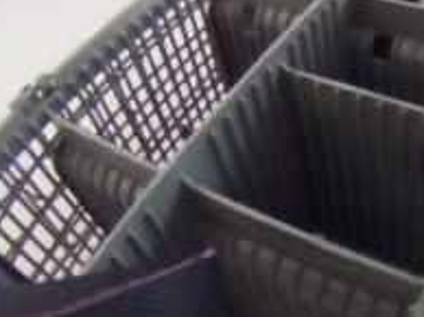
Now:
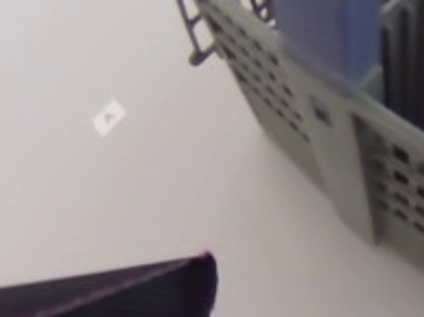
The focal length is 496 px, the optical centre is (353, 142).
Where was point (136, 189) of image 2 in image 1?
out of view
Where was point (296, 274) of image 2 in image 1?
out of view
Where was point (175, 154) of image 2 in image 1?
hidden
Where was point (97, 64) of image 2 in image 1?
out of view
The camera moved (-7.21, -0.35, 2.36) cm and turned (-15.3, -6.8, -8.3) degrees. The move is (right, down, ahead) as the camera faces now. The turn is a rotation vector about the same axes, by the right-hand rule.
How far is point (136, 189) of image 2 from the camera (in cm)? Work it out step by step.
Match in image 1: out of view, so can't triangulate
Estimated depth: about 22.0 cm
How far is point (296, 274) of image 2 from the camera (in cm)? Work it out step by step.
Match in image 1: out of view, so can't triangulate
Estimated depth: about 19.7 cm
